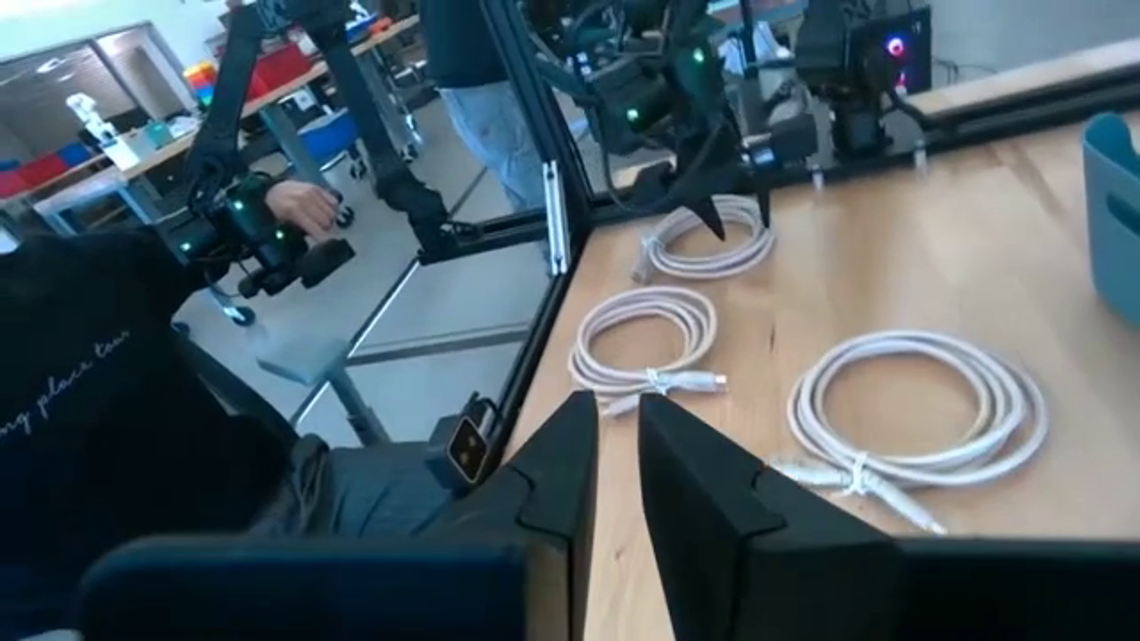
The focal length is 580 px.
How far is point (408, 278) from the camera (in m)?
3.065
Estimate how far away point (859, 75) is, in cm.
60.7
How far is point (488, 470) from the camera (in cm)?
49.5
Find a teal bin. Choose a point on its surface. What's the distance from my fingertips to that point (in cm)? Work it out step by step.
Where the fingertips would meet: pixel (624, 416), depth ≈ 10.9 cm
Teal bin: pixel (1107, 177), depth ≈ 36.8 cm
Forward = object depth - fingertip depth = 36.8 - 10.9 = 25.9 cm
Right of the fingertips ≈ 33.5 cm
Down from the fingertips ≈ -10.8 cm
Straight-line distance = √(forward² + right² + down²) = √(25.9² + 33.5² + (-10.8)²) = 43.7 cm
